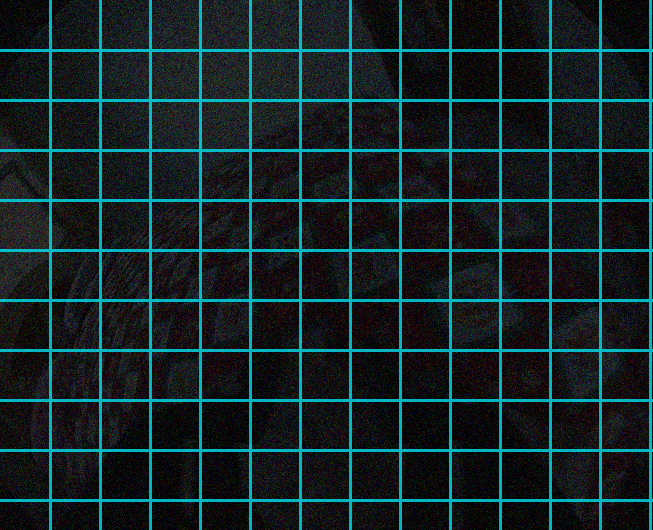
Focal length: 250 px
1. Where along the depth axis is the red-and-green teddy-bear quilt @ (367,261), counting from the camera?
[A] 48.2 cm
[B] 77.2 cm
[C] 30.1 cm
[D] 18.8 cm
[C] 30.1 cm
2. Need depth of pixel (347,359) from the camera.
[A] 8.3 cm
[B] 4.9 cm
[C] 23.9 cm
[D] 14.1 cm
[C] 23.9 cm
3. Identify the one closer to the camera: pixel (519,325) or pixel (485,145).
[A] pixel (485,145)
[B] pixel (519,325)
[B] pixel (519,325)
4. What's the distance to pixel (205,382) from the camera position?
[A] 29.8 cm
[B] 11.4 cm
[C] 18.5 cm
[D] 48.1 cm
[A] 29.8 cm
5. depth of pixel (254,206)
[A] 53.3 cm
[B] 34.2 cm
[A] 53.3 cm
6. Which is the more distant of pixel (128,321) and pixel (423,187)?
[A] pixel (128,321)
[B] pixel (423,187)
[A] pixel (128,321)
